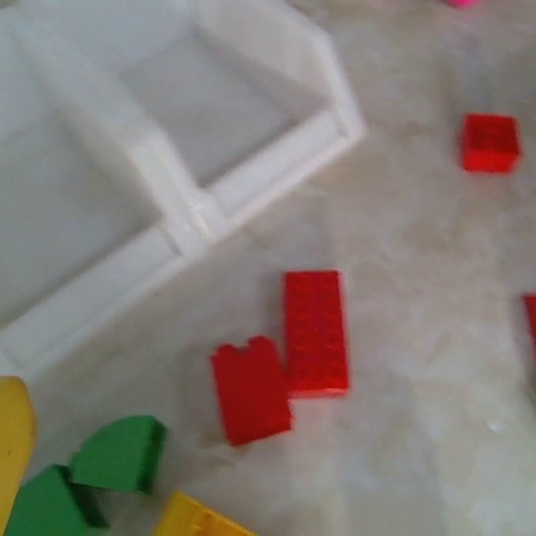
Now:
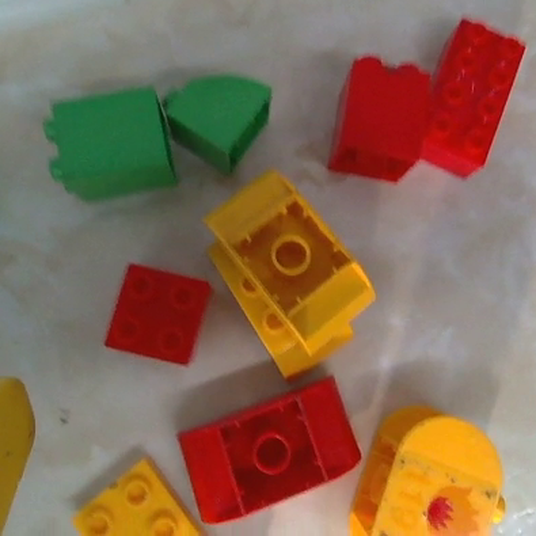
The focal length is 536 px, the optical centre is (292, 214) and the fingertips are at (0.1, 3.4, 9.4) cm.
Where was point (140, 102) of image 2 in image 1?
[47, 484]
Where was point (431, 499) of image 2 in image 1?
out of view
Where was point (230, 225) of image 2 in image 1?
out of view
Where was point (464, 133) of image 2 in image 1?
[322, 370]
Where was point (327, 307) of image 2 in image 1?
out of view
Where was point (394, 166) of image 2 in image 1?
[278, 426]
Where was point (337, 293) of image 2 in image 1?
out of view
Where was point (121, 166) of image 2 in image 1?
out of view
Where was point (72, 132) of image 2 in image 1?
out of view
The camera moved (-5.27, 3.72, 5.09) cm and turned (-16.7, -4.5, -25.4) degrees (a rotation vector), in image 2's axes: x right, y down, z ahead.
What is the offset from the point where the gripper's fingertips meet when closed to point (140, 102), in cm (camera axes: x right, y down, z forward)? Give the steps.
Same point in image 1: (47, 484)
Lens distortion: small
Corrected for the turn = (47, 484) rotated by (16.7, 4.5, 25.4) degrees = (60, 202)
Shift in y = 202 − 102 = 100 px
Pixels from centre = 202 − 214 = -12 px
Depth = (focal length × move down − pixels from centre × move ahead) ÷ shift = (536 × 3.72 − (-12) × 5.09) ÷ 100 = (1993.92 − (-61.08)) ÷ 100 = 2055 ÷ 100 = 20.6 cm
Right of the camera = (x − centre x) × depth ÷ focal length = (140 − 292) × 20.6 ÷ 536 = -5.8 cm
Down from the camera = (y − centre y) × depth ÷ focal length = (102 − 214) × 20.6 ÷ 536 = -4.3 cm
Offset = (right, down, depth) − fingertips = (-5.8, -4.3, 20.6) − (0.1, 3.4, 9.4) = (-5.9, -7.7, 11.2) cm
Between the fingers? no
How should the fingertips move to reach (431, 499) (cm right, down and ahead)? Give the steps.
Same point in image 1: out of view, so can't triangulate
Depth by eye ≈ 17.7 cm
Right of the camera = (x − centre x) × depth ÷ focal length = (431 − 292) × 17.7 ÷ 536 = 4.6 cm
Down from the camera = (y − centre y) × depth ÷ focal length = (499 − 214) × 17.7 ÷ 536 = 9.4 cm
Offset = (right, down, depth) − fingertips = (4.6, 9.4, 17.7) − (0.1, 3.4, 9.4) = (4.5, 6.0, 8.3) cm
Between the fingers? no
